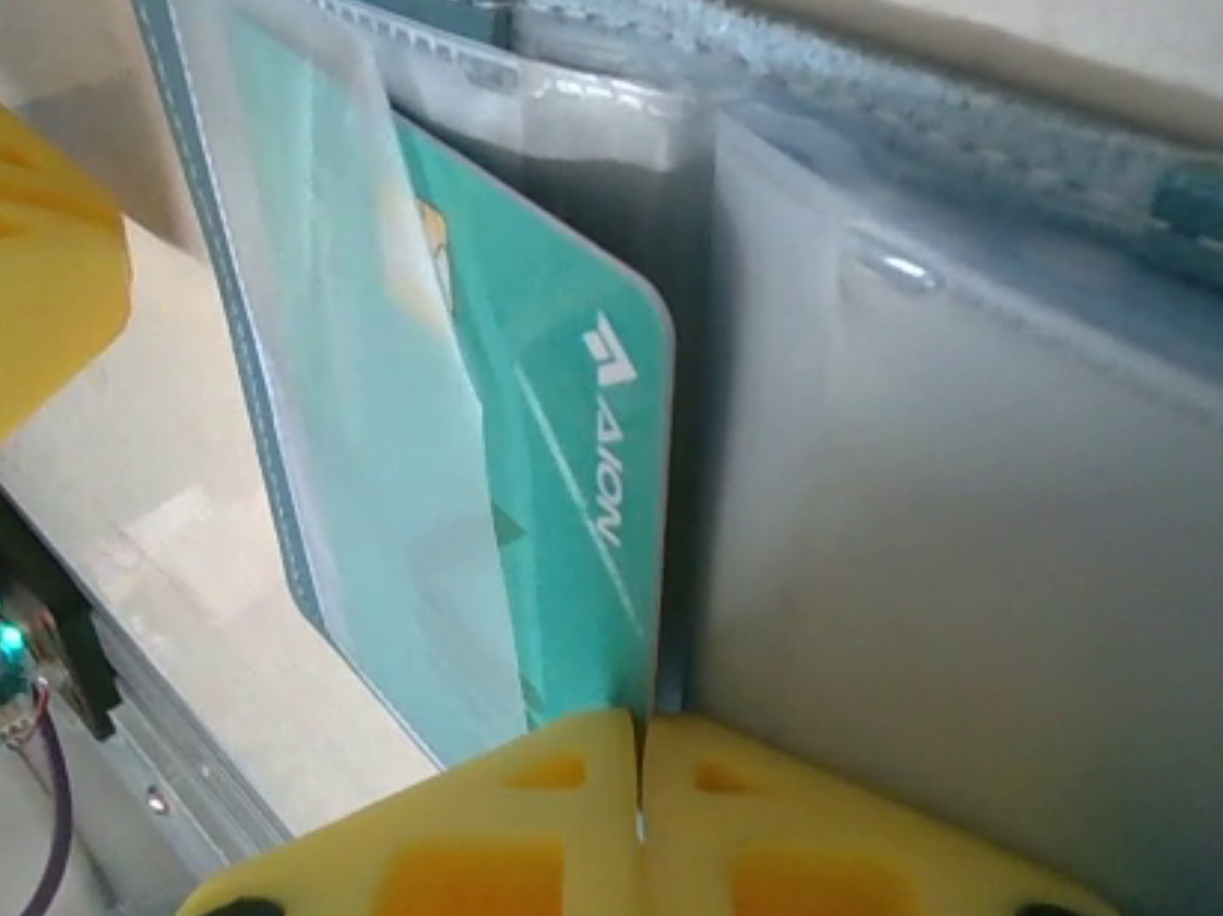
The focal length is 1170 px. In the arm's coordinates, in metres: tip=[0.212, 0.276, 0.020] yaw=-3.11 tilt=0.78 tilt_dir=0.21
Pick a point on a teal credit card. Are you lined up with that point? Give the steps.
Teal credit card: pixel (546, 429)
Where the gripper would land, going straight down: (686, 738)
Offset right in the image: about -0.011 m
Offset up in the image: about 0.029 m
Image right, in the arm's axes = (cos(yaw), sin(yaw)) = (cos(-3.11), sin(-3.11)) = (-1.000, -0.032)
Image up, in the arm's axes = (-sin(yaw), cos(yaw)) = (0.032, -1.000)
Move = offset right * image right + offset up * image up = -0.011 * (-1.000, -0.032) + 0.029 * (0.032, -1.000) = (0.012, -0.029) m
Goal = tip + move = (0.212, 0.276) + (0.012, -0.029) = (0.224, 0.247) m
Distance to move = sqrt(0.012^2 + (-0.029)^2) = 0.031 m
Lined up (within 0.02 m)? 0.031 >= 0.02, so no
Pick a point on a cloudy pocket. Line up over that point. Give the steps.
Cloudy pocket: pixel (358, 385)
Where the gripper would land, going straight down: (686, 738)
Offset right in the image: about -0.040 m
Offset up in the image: about 0.017 m
Image right, in the arm's axes = (cos(yaw), sin(yaw)) = (cos(-3.11), sin(-3.11)) = (-1.000, -0.032)
Image up, in the arm's axes = (-sin(yaw), cos(yaw)) = (0.032, -1.000)
Move = offset right * image right + offset up * image up = -0.040 * (-1.000, -0.032) + 0.017 * (0.032, -1.000) = (0.041, -0.016) m
Goal = tip + move = (0.212, 0.276) + (0.041, -0.016) = (0.253, 0.260) m
Distance to move = sqrt(0.041^2 + (-0.016)^2) = 0.044 m
Lined up before moving (within 0.02 m)? 0.044 >= 0.02, so no
